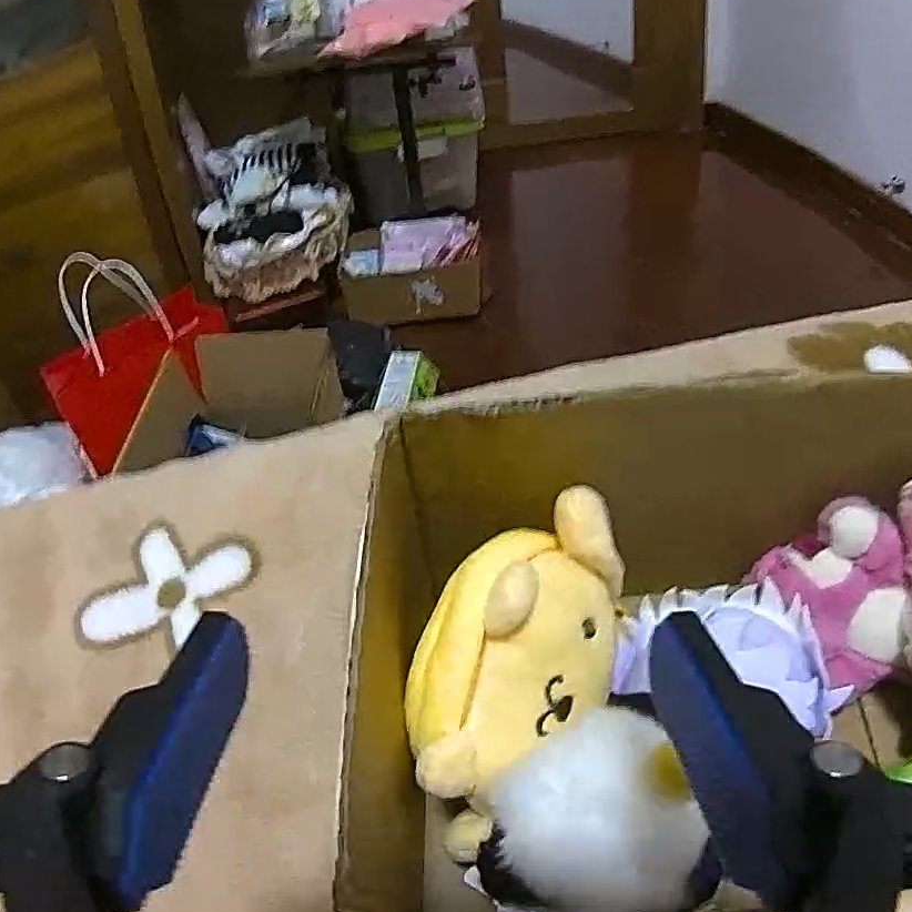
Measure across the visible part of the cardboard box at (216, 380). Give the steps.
True size ≈ 11.2 cm
Edges: (205, 336), (228, 428)
Size in the image = √((228 - 205)² + (428 - 336)²) = 95 px
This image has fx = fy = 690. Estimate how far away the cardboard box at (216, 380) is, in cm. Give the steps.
Distance from the camera = focal length × true size / size in the image = 690 × 11.2 / 95 = 81.3 cm
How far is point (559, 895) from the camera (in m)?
0.134
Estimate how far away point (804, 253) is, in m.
1.385
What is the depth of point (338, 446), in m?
0.355
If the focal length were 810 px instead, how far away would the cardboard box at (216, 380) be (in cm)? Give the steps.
Distance from the camera = focal length × true size / size in the image = 810 × 11.2 / 95 = 95.5 cm
